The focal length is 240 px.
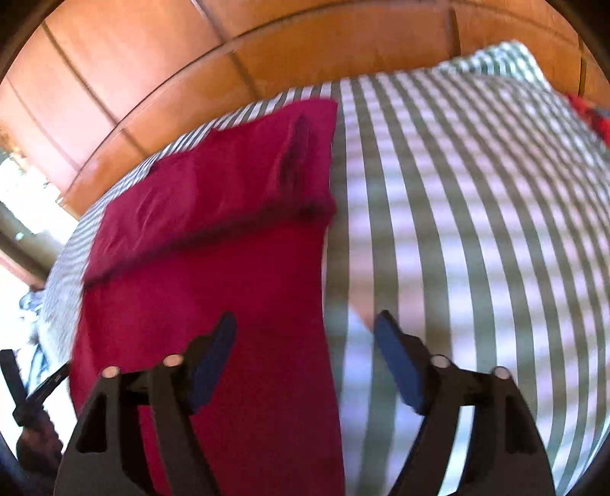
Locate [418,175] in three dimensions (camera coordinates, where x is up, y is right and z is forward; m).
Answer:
(0.061, 0.086, 0.158)

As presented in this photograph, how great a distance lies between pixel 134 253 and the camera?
21.0 cm

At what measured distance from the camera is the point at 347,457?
0.277 ft

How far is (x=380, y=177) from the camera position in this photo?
0.552ft

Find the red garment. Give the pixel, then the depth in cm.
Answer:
[214,267], 17.3 cm

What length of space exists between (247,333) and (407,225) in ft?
0.399

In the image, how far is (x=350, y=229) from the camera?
15.4cm

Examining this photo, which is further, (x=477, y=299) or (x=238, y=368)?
(x=238, y=368)

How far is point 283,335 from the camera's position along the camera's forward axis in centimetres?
13.2

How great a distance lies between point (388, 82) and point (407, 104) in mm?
75

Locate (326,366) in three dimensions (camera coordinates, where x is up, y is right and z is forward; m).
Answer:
(-0.059, 0.011, 0.117)

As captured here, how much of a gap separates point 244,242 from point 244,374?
0.309 feet

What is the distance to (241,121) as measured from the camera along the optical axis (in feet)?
1.027

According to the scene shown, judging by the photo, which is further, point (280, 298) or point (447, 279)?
point (280, 298)

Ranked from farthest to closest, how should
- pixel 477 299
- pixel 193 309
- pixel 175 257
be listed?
1. pixel 175 257
2. pixel 193 309
3. pixel 477 299

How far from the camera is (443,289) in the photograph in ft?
0.373

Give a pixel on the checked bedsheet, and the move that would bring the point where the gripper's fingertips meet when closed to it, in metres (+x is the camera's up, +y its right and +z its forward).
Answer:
(476, 228), offset (0.054, 0.109, -0.006)

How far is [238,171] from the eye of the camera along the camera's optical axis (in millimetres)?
202

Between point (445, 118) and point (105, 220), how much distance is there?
1.655ft
